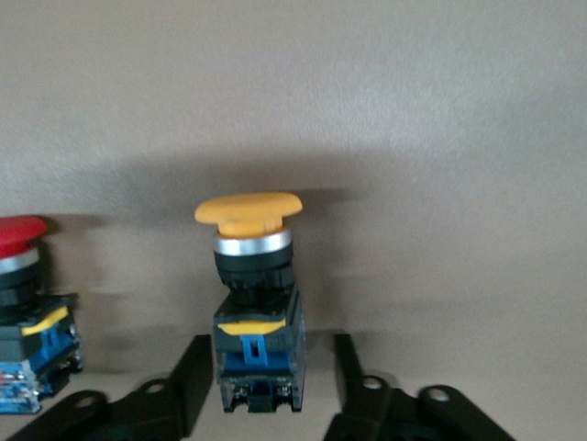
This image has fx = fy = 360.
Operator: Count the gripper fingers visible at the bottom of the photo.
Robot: There are two gripper fingers.
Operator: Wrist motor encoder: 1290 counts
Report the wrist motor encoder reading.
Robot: 1290 counts
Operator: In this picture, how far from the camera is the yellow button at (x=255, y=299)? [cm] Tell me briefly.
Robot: 12.9 centimeters or so.
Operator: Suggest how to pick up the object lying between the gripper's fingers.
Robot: Grip the sides of its body gently.
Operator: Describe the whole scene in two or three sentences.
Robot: A switch with a wide yellow-orange mushroom-shaped cap and a dark and blue body lies on a plain greyish surface. A similar one with a red cap is partly cut off at the left edge. The black fingers of a gripper reach in from the bottom.
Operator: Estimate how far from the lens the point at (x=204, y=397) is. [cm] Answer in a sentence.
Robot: The camera is 14.5 centimeters from the point at (x=204, y=397).
